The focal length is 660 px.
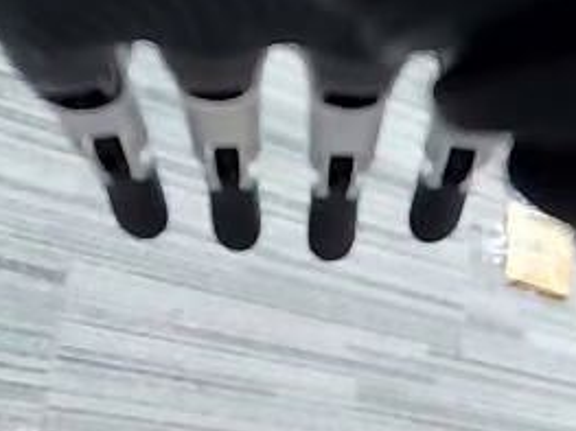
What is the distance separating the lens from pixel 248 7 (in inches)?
6.84

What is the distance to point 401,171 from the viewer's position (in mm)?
818

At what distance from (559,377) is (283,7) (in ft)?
2.59

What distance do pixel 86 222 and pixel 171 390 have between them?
17.6 centimetres

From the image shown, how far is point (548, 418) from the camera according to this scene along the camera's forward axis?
2.622ft

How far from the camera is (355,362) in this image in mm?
702

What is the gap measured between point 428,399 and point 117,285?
37.0cm

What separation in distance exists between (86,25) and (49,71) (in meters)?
0.03

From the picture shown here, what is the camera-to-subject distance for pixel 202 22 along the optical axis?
0.18 metres

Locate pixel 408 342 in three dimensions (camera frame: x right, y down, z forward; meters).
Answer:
(0.138, 0.146, 0.742)

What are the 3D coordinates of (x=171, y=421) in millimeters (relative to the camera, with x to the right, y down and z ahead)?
(-110, 191, 590)

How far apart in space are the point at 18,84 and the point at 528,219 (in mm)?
633

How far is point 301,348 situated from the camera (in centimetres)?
67.7

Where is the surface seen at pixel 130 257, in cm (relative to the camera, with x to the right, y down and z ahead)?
(-15.1, 4.1, 62.9)

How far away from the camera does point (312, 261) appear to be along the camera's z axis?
28.31 inches

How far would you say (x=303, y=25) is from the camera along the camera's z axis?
0.583 feet

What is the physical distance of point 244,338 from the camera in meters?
0.65

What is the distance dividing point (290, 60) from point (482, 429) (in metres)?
0.48
